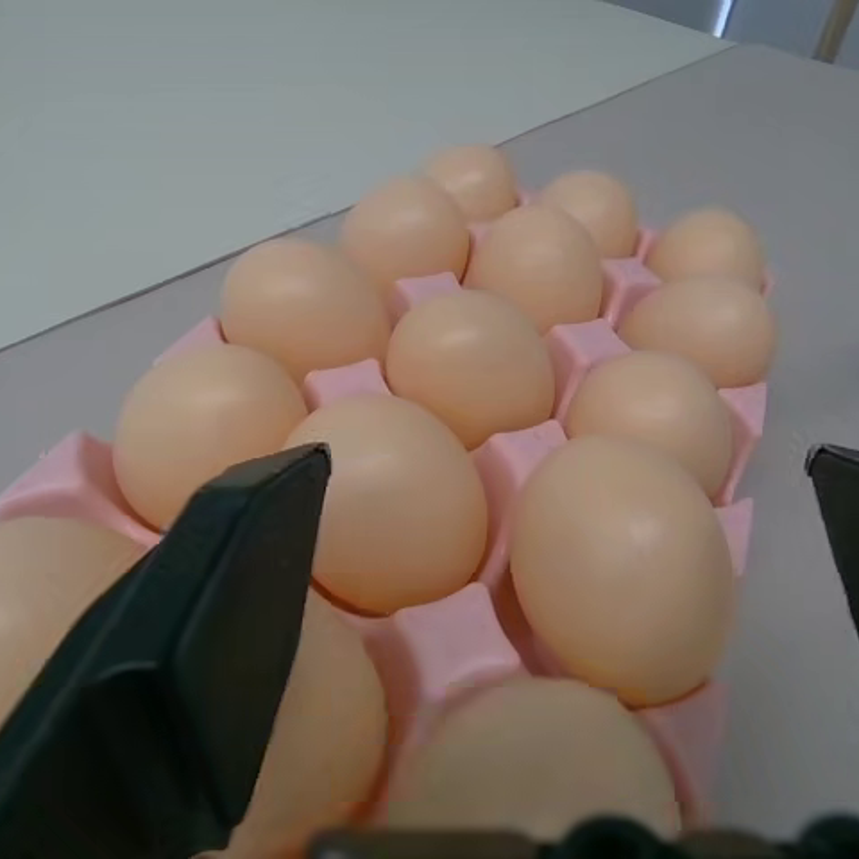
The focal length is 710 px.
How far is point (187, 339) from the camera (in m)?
0.16
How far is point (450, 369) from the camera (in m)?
0.15
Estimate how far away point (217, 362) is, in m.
0.14
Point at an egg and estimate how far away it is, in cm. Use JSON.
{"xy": [541, 756], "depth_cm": 9.8}
